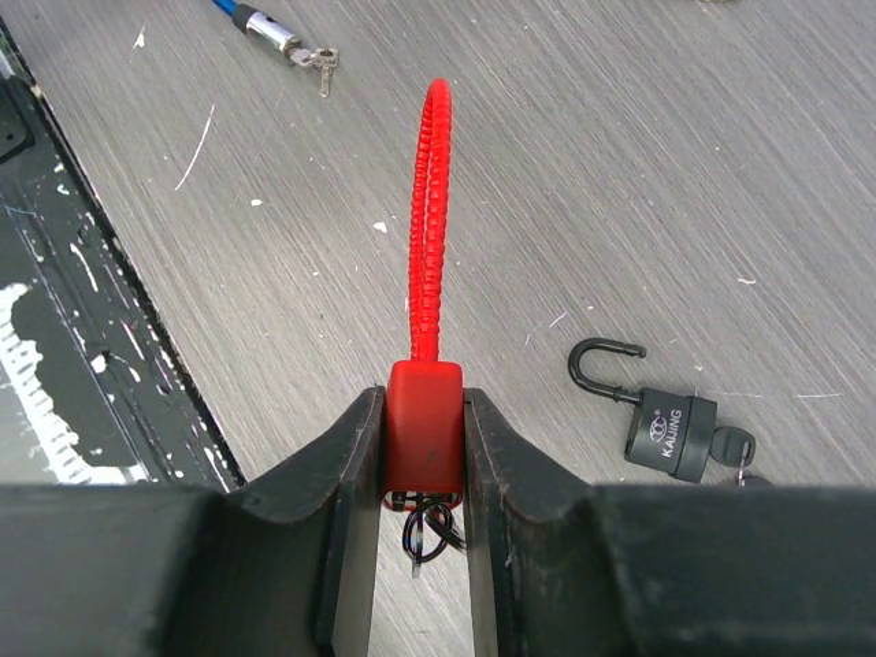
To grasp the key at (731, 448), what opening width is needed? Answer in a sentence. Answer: To fit around the key at (731, 448), the fingers should spread 3.0 cm.
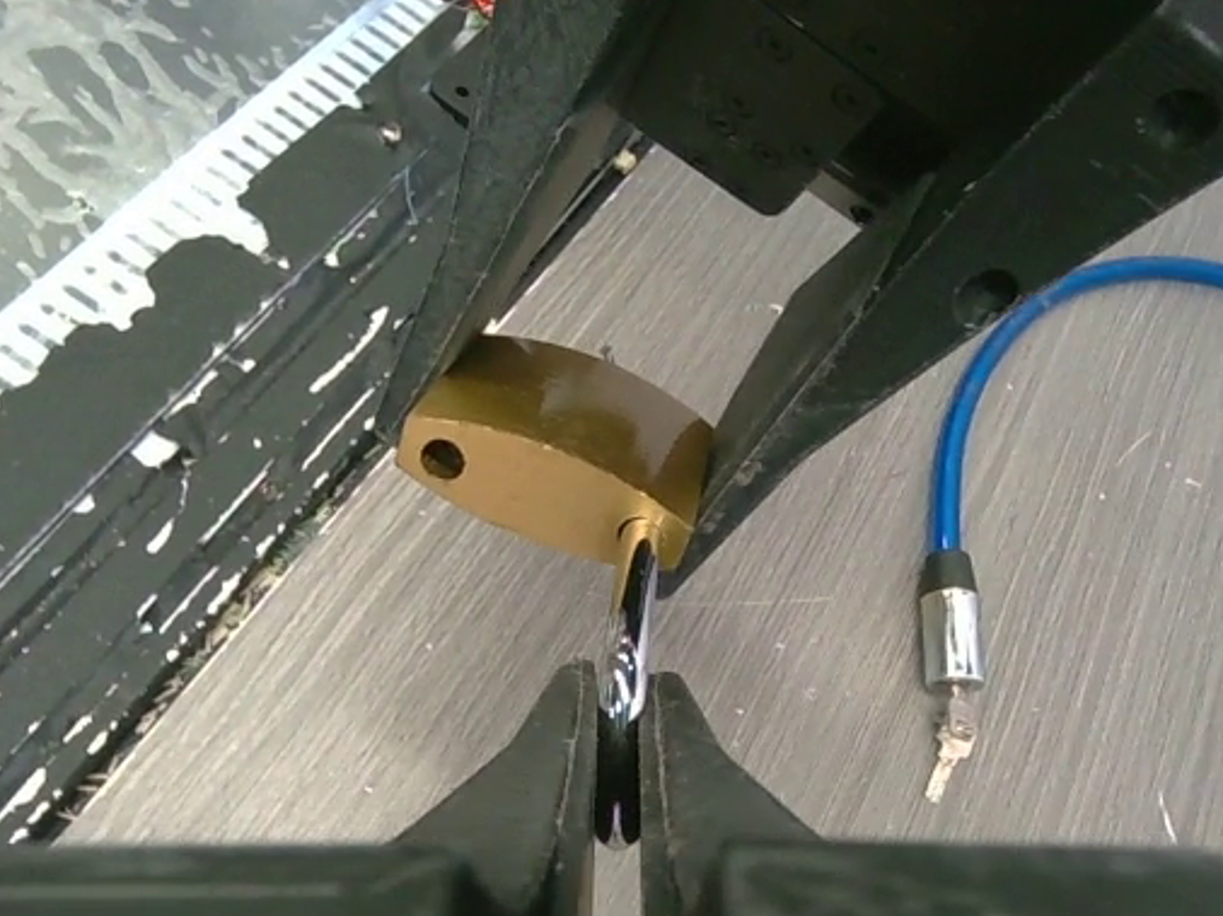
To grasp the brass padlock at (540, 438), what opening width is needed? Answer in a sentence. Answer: To fit around the brass padlock at (540, 438), the fingers should spread 3.2 cm.
